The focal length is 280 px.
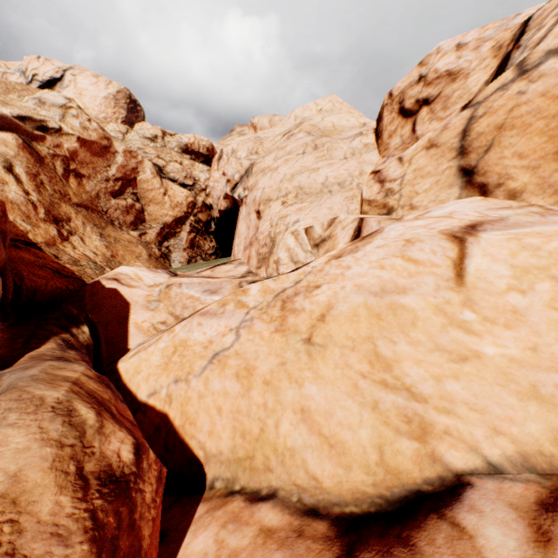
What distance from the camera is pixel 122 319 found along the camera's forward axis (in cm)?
929

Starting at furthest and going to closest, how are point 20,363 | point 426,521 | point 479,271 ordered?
point 479,271, point 20,363, point 426,521

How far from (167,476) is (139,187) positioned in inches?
716

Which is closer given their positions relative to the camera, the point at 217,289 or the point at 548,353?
the point at 548,353

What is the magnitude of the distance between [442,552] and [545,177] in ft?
24.7

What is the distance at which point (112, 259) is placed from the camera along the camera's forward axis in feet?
50.0

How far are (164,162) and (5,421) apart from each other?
21.9 metres

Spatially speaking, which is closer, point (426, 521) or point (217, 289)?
point (426, 521)

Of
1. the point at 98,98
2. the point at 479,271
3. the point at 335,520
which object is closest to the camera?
the point at 335,520

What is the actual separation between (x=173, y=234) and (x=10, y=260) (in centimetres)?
1112

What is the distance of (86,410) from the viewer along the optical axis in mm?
2535

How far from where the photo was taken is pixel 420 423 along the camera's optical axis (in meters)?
3.57

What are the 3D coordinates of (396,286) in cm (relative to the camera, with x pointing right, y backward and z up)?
(207, -492, -13)

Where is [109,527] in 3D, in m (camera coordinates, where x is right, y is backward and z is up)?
(-1.32, -2.18, -1.93)

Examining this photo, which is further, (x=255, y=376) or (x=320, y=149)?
(x=320, y=149)

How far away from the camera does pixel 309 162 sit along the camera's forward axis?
47.8 feet

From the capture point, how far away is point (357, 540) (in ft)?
8.61

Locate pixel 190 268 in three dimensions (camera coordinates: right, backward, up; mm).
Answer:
(-6027, -19000, 742)

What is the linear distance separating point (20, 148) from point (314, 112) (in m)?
20.2

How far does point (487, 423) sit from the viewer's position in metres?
3.36

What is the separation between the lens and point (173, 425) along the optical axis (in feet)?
16.5

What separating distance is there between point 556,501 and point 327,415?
235cm

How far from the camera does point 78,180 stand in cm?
1514
